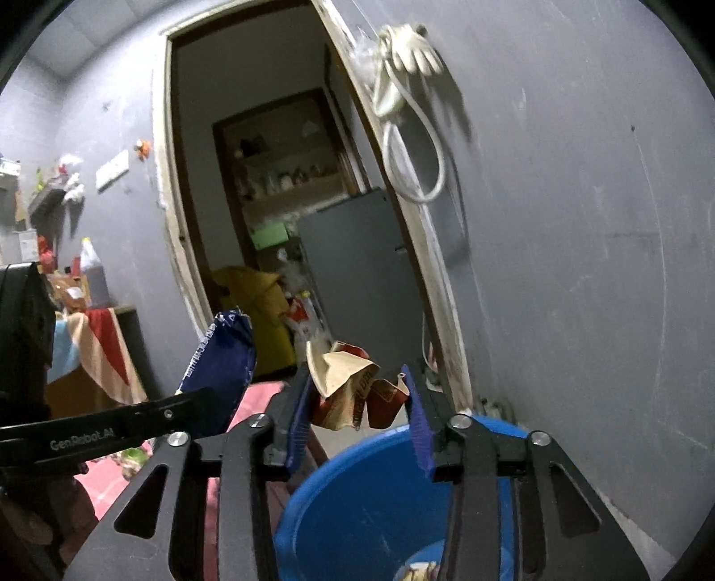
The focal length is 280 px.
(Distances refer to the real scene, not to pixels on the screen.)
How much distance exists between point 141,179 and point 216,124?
1.552 m

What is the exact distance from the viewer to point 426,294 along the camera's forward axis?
2.780 feet

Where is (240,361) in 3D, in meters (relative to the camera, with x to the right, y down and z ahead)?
(-0.081, 0.045, 0.180)

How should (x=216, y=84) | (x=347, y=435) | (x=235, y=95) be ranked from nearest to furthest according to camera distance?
(x=347, y=435) → (x=216, y=84) → (x=235, y=95)

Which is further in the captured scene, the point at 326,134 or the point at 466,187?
the point at 326,134

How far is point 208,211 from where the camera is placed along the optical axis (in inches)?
70.46

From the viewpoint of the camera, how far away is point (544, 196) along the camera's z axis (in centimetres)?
39.3

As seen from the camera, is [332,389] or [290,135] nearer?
[332,389]

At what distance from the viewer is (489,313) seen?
2.485 feet

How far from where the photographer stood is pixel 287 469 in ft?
0.208

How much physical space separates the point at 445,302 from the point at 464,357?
198 mm

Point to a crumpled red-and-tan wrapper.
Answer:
(346, 384)

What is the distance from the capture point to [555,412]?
50.5 cm

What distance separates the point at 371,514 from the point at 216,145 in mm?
2381

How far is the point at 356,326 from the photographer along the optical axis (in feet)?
3.769

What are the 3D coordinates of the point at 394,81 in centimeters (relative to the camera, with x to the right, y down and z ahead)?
(10.3, -56.7, 54.7)

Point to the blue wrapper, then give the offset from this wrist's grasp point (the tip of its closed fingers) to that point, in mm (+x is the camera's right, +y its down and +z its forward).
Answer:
(223,371), offset (-90, 13, 36)

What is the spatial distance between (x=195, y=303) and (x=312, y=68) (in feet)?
6.333

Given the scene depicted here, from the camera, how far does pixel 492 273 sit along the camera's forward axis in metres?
0.674
